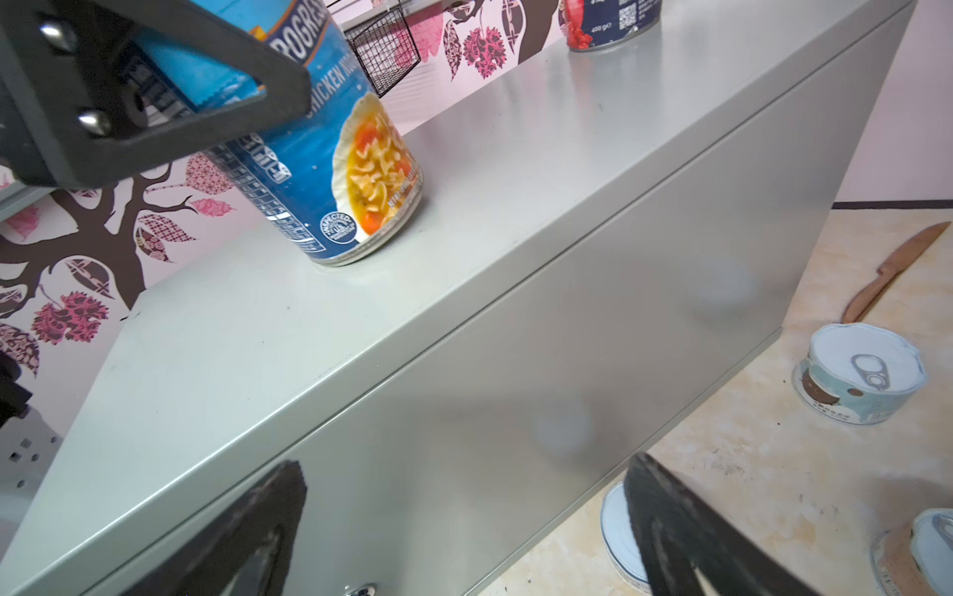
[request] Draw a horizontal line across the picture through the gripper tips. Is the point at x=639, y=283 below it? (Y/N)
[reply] N.
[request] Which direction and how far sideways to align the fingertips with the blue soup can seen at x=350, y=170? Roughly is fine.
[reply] The left/right displacement of the blue soup can seen at x=350, y=170 relative to the tool tip is 50 mm to the left.
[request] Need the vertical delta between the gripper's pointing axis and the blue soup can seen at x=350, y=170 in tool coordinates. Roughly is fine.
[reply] In the wrist view, the vertical jog that puts the tool tip in line with the blue soup can seen at x=350, y=170 is 61 mm up.
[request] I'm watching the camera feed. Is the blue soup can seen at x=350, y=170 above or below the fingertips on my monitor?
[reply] In the photo, the blue soup can seen at x=350, y=170 is above the fingertips.
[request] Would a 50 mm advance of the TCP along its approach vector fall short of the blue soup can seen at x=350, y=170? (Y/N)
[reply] Y
